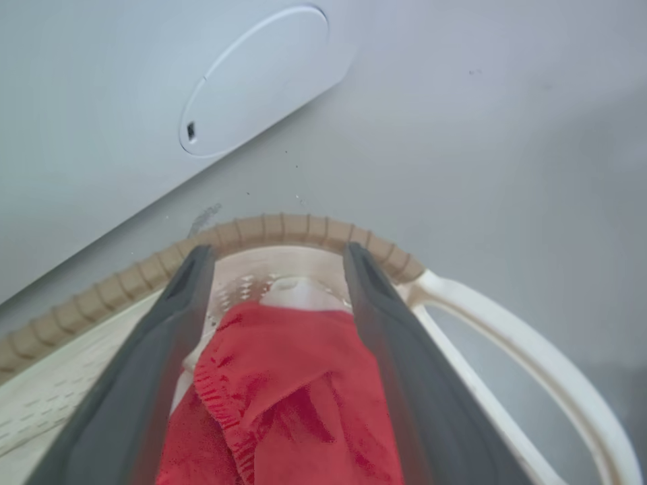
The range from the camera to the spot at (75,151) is 0.133 m.
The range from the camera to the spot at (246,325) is 0.148 m.
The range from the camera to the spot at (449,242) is 0.323 m.
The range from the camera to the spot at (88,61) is 0.104 m.
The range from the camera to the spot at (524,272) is 0.330 m.
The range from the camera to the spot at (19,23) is 0.079 m.
